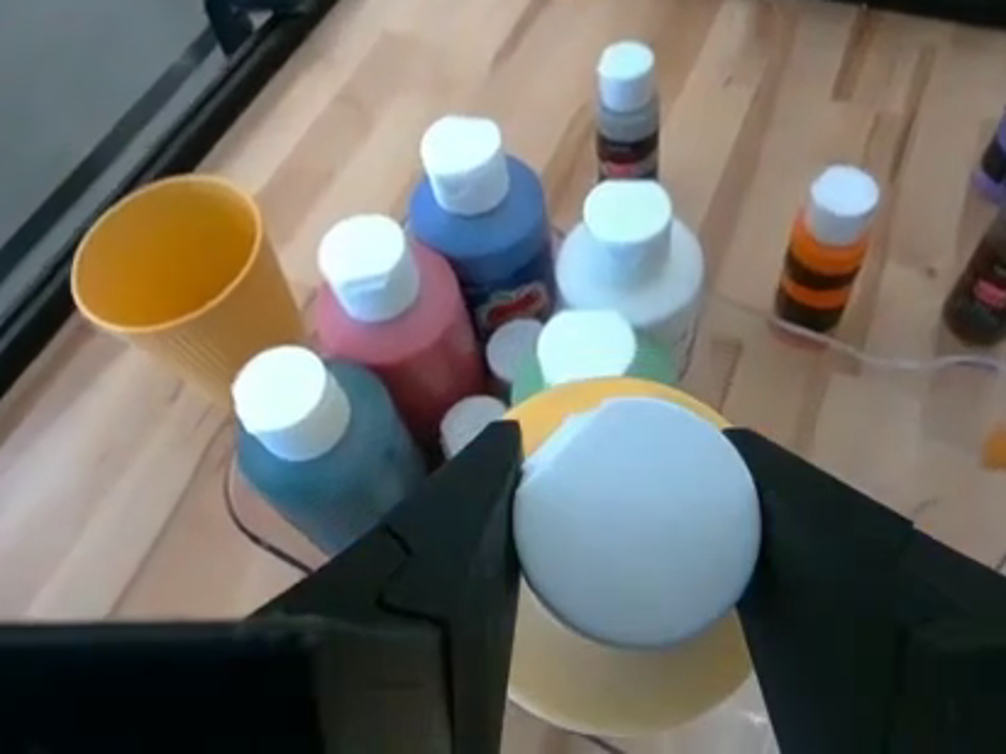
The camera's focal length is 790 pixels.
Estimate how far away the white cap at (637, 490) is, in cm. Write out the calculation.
Physical size: about 2.6 cm
Endpoints: (637, 398), (637, 647)
Size in pixels = 647 - 398 = 249 px
Distance = focal length * physical size / size in pixels = 790 * 2.6 / 249 = 8.2 cm
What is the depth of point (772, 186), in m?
0.455
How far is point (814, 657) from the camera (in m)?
0.075
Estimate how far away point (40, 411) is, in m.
0.419
